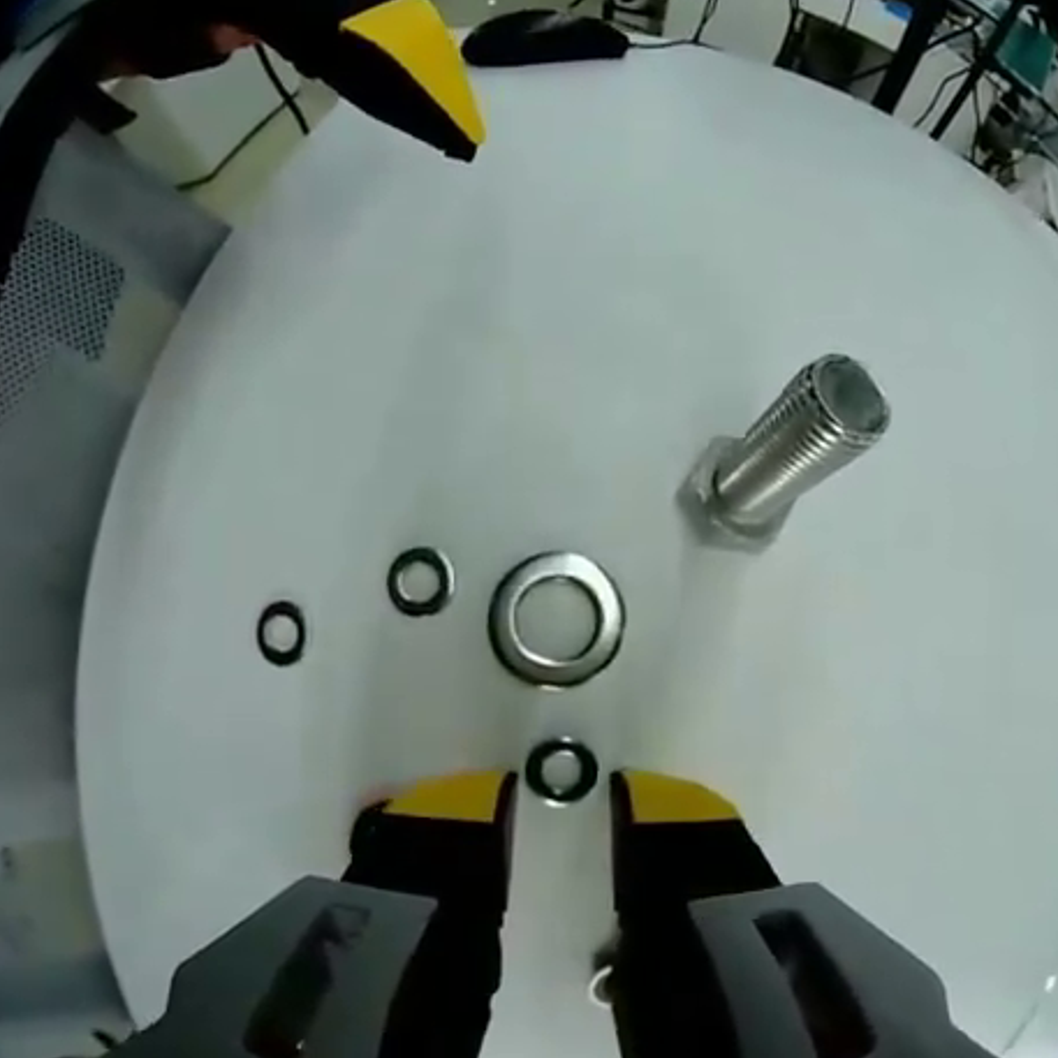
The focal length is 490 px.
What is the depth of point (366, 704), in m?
0.128
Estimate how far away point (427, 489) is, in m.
0.139
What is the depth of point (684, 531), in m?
0.135
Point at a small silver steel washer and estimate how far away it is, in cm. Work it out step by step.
Position in the image: (577, 570)
Opposite edges: (508, 668), (605, 571)
Apparent span = √((605 − 508)² + (668 − 571)²) = 137 px
Real span ≈ 3.7 cm
Depth = focal length × real span ÷ apparent span = 490 × 3.7 ÷ 137 = 13.2 cm
